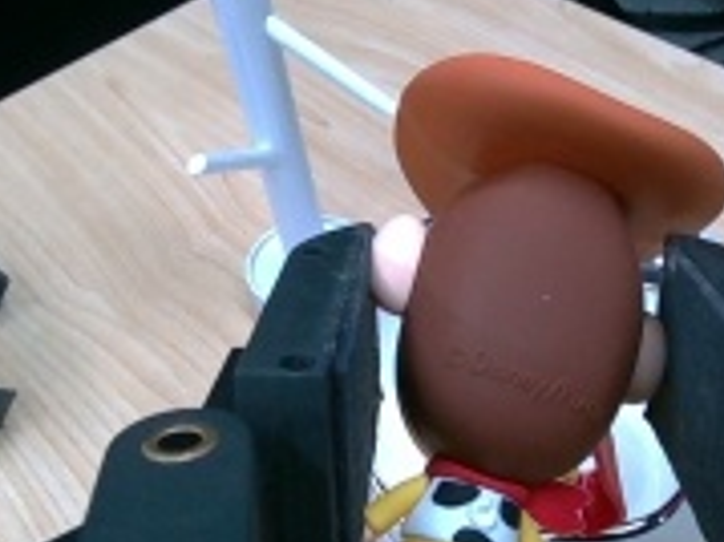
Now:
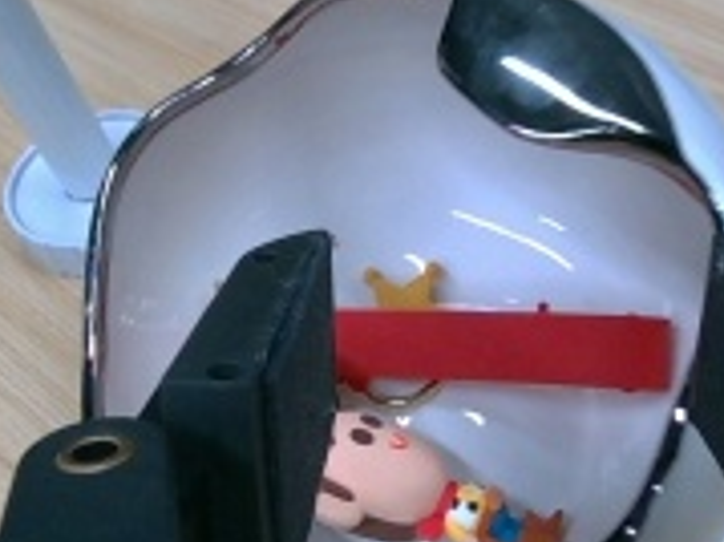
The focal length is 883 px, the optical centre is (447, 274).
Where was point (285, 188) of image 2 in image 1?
hidden
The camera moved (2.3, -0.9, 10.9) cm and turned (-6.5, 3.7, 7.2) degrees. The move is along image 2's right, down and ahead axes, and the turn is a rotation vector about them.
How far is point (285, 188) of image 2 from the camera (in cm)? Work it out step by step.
Same point in image 1: hidden, so can't triangulate
Depth by eye ~ 20.7 cm
